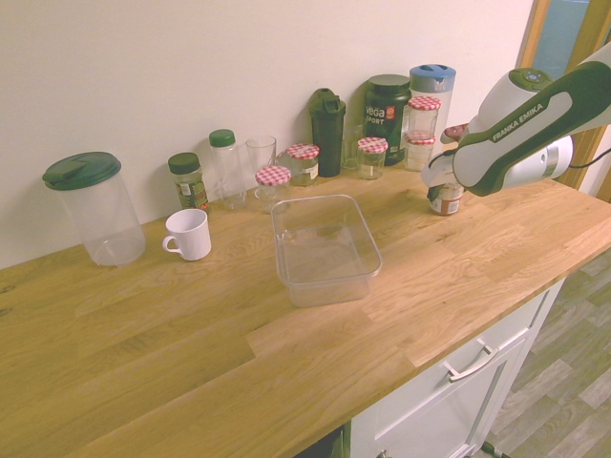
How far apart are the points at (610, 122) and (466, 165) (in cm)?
18.0
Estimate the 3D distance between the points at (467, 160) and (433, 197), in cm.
27.8
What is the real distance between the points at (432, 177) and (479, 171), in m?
0.18
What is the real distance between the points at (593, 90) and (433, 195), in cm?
44.5
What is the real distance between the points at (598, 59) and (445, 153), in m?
0.30
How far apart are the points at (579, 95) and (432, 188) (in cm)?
42.3
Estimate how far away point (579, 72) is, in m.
0.40
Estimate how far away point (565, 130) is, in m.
0.43
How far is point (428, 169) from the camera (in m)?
0.74
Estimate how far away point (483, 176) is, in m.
0.55
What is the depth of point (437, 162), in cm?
71.2
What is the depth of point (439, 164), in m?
0.71
